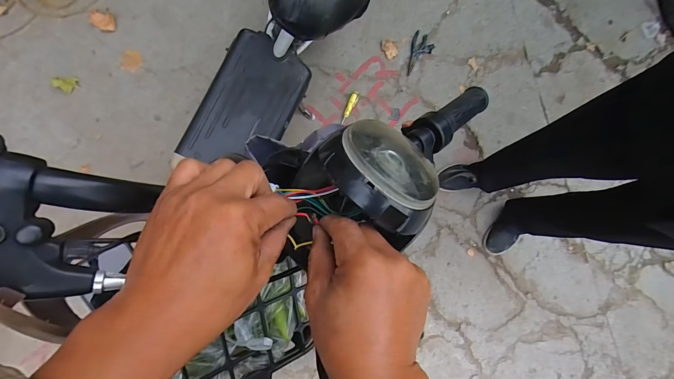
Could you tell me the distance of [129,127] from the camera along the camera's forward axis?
1179 mm

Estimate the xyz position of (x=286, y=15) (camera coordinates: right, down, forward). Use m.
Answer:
(-0.104, -0.357, 0.653)

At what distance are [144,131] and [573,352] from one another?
5.877 feet

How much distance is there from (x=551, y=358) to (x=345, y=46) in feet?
4.67

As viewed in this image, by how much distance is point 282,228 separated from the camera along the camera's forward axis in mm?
251

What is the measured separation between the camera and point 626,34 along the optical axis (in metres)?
1.33

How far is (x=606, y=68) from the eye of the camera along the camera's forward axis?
132.9cm

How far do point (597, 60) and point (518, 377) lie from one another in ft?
4.32

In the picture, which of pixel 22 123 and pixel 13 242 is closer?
pixel 13 242

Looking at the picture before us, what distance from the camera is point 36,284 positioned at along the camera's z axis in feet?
0.60

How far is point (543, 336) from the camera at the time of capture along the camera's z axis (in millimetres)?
1180

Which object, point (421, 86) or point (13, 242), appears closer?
point (13, 242)

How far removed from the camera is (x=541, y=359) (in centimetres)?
118.1

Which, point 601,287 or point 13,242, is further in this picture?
point 601,287

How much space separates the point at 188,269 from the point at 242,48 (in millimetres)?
919

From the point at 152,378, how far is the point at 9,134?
4.853 feet

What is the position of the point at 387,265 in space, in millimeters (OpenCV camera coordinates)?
(32, 49, 204)

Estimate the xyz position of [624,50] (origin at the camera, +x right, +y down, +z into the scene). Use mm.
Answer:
(1212, -584, 1334)

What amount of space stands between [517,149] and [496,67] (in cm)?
58.4

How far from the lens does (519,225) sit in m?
1.11

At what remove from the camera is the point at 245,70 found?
0.95 meters
